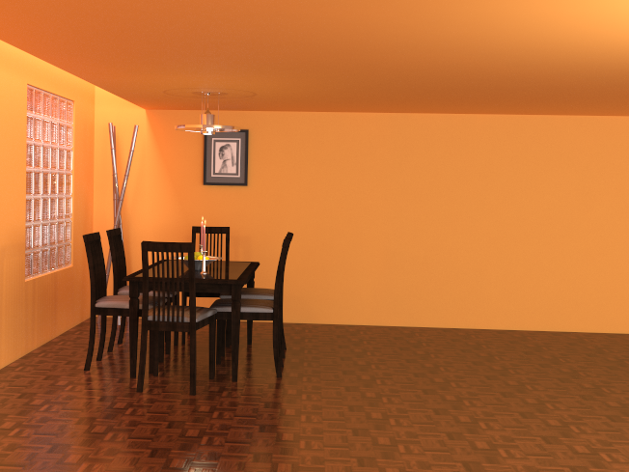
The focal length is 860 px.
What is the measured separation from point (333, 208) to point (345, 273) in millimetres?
533

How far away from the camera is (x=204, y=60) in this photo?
4.17 meters

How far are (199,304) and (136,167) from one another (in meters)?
1.24

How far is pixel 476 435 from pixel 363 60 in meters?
1.82

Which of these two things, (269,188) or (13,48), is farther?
(269,188)

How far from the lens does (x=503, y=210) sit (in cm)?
694

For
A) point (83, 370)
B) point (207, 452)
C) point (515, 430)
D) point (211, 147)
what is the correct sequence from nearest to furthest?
point (207, 452)
point (515, 430)
point (83, 370)
point (211, 147)

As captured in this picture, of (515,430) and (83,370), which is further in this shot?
(83,370)

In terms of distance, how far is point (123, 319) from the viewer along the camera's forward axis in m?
5.79

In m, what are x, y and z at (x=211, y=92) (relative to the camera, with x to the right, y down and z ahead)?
(-0.67, -0.94, 5.57)

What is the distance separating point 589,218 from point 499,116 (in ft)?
3.54

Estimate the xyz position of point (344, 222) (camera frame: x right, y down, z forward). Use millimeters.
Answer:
(242, -110, 6948)

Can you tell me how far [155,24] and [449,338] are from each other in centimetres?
395

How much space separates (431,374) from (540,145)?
255cm

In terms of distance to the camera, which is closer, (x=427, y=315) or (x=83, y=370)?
(x=83, y=370)

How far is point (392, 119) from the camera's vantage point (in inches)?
272

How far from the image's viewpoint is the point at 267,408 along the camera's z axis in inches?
167

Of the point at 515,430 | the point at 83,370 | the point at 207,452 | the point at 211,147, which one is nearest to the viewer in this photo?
the point at 207,452

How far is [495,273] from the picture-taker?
22.9 ft

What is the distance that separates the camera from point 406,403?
4456mm

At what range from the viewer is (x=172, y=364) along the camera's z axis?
205 inches

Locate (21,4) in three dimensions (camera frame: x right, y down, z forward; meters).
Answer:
(-1.02, -0.81, 2.91)

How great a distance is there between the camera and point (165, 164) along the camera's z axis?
6.92 metres
